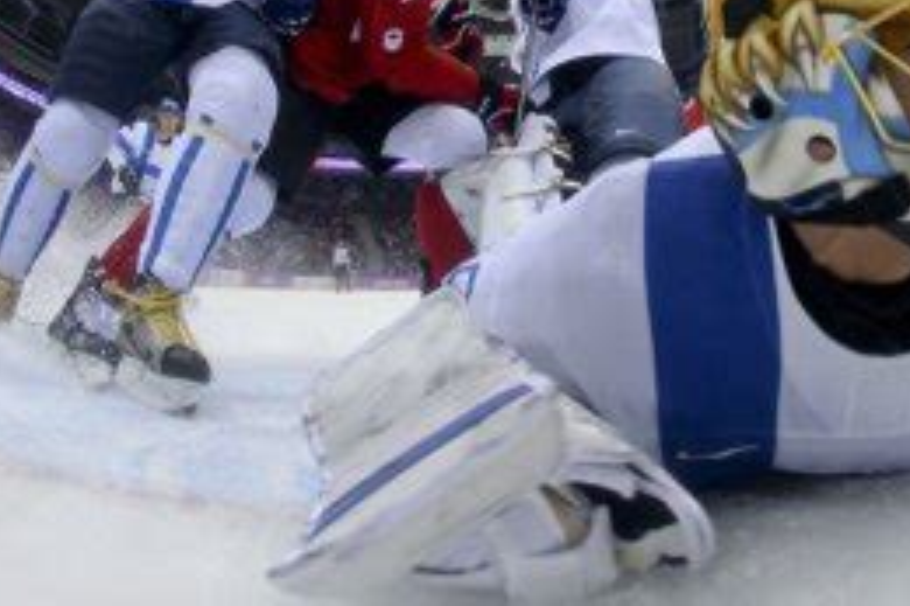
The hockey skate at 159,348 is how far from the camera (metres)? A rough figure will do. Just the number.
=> 3.8
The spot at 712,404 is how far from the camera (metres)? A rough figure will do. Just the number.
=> 2.7
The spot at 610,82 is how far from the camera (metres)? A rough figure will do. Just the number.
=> 4.5
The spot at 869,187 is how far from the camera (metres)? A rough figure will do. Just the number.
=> 2.5
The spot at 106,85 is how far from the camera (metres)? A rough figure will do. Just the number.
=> 4.1
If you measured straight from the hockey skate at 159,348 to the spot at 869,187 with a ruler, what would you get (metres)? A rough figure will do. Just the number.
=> 1.8
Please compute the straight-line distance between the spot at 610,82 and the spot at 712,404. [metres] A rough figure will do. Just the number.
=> 1.9
